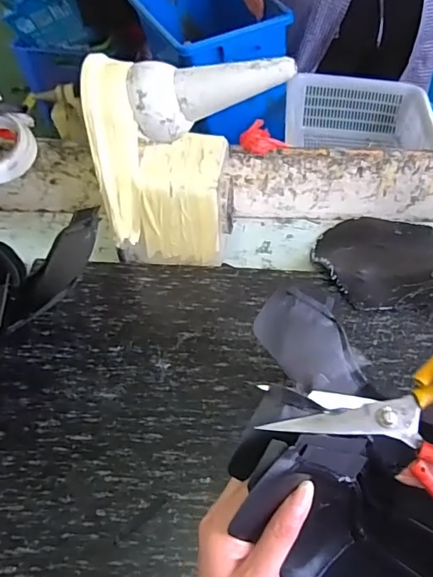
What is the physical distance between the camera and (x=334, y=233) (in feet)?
2.028

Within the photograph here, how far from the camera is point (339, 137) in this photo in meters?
1.359

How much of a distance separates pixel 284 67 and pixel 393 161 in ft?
0.676

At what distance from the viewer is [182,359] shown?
1.628ft

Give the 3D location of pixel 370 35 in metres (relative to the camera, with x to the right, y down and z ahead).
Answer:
(0.365, -0.572, 1.159)

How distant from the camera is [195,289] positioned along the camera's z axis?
1.828 ft

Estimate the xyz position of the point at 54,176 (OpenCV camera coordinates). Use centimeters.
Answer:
(-19.3, -13.3, 67.9)

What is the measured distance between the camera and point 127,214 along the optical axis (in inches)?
21.99

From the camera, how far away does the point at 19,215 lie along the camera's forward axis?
713 mm

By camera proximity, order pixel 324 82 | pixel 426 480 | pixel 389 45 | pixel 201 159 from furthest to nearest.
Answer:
pixel 324 82 → pixel 389 45 → pixel 201 159 → pixel 426 480

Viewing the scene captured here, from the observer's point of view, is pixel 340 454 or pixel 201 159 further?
pixel 201 159

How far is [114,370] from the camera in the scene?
498 millimetres

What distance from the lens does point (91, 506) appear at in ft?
1.343

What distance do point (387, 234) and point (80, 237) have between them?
352 mm

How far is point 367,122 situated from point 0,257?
43.88 inches

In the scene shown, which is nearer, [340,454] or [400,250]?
[340,454]

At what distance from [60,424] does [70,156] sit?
0.342m

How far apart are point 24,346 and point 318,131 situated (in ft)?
3.507

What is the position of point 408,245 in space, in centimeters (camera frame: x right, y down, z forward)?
(23.1, -4.9, 55.7)

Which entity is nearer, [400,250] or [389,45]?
[400,250]

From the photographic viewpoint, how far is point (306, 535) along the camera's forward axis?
29.9 cm

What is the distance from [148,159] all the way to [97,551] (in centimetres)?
37.8

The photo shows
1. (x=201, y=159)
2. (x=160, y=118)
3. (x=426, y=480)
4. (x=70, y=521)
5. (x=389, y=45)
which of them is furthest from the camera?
(x=389, y=45)
